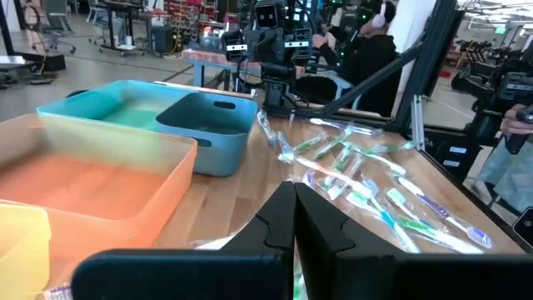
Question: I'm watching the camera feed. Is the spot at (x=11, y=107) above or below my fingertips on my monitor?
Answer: Above

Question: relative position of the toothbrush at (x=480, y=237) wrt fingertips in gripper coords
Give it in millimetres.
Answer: Right: 276 millimeters / down: 176 millimeters / forward: 204 millimeters

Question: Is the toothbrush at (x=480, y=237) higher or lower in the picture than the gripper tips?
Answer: Lower

